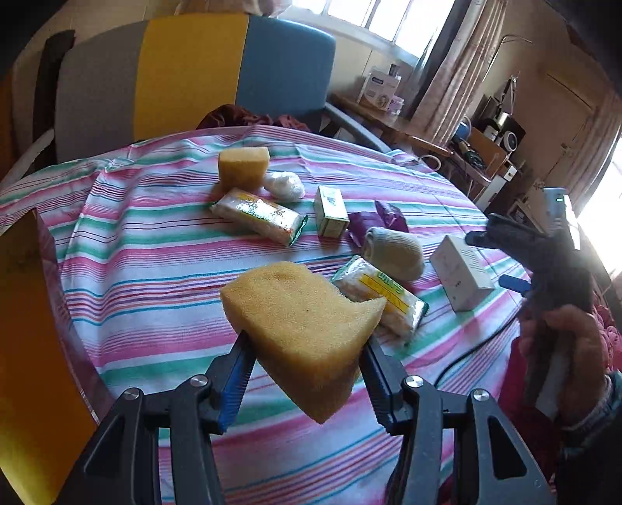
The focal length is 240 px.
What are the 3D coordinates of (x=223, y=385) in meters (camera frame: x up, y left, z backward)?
(-0.039, 0.028, -0.071)

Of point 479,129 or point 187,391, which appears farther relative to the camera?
point 479,129

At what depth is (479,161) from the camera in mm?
1340

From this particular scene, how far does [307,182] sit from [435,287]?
250 millimetres

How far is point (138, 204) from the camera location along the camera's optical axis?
230 mm

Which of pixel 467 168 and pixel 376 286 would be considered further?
pixel 467 168

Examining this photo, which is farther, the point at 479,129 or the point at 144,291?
the point at 479,129

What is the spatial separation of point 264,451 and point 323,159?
455 millimetres

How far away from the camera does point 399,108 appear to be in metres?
1.15

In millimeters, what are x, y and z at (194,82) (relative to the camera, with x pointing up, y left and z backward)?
(650, 385, -563)

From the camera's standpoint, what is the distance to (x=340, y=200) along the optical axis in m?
0.30

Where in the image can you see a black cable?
[466,349]

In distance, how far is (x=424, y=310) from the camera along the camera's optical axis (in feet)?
0.79

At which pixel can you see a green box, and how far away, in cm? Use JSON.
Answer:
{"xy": [331, 211], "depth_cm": 28.1}

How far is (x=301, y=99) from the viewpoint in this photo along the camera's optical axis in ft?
2.53

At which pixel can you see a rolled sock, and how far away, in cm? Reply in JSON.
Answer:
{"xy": [395, 253], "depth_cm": 25.0}

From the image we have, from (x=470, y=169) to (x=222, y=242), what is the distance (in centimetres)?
182.5

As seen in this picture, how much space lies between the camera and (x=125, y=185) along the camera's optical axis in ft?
0.84

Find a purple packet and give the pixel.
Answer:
(383,219)

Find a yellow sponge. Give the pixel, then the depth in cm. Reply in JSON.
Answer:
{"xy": [299, 330], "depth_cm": 10.0}

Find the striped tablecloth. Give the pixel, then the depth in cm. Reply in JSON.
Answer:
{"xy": [155, 272], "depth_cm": 19.1}

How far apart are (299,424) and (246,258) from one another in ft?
0.53

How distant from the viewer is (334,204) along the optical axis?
0.29 m
